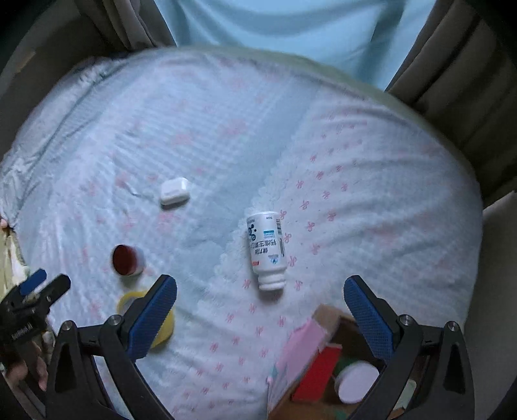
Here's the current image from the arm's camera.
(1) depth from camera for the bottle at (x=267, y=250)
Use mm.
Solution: Approximately 254 mm.
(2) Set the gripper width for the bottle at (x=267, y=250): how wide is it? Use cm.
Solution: Approximately 4.7 cm.
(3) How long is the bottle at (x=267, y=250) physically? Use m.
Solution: Approximately 0.107 m.
